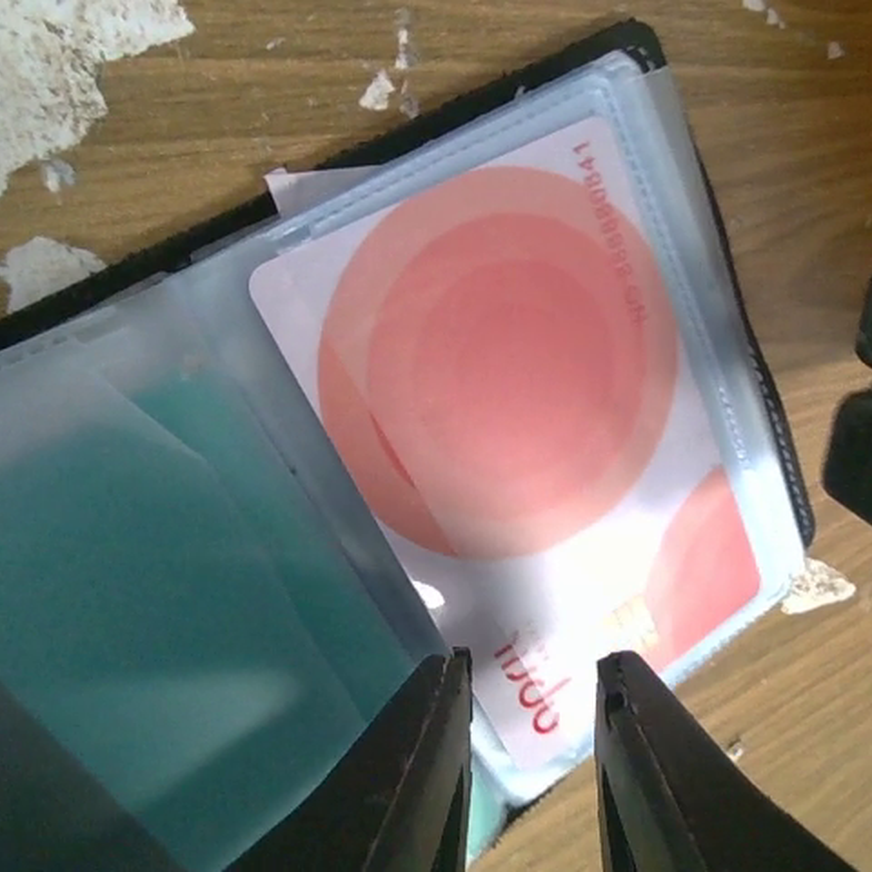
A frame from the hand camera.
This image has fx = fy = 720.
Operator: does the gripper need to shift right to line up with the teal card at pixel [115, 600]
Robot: No.
